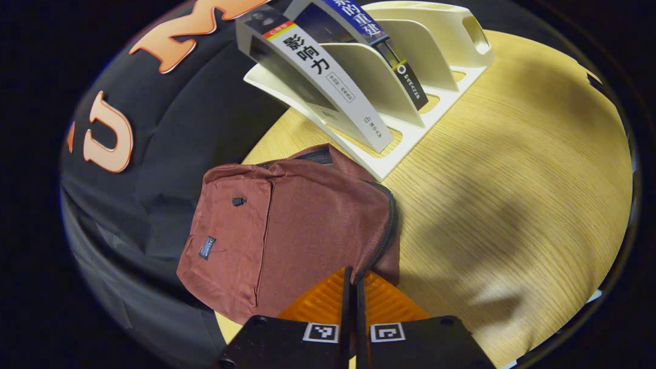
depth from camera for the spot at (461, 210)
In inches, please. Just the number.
5.6
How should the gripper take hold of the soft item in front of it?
Pinch a fold of its fabric.
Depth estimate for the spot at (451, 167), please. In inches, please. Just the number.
6.4
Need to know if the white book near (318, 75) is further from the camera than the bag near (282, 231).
No.
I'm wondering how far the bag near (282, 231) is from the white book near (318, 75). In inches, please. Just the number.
8.0
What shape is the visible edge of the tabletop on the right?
Curved and rounded.
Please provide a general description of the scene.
A reddish-brown fabric bag lies on a light wooden table beside a cream-coloured rack holding books. Dark fabric with large orange letters is visible at the left, and the orange-tipped jaws of a gripper appear at the bottom.
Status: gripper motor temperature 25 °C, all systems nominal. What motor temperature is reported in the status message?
The reported gripper motor temperature is 25 °C.
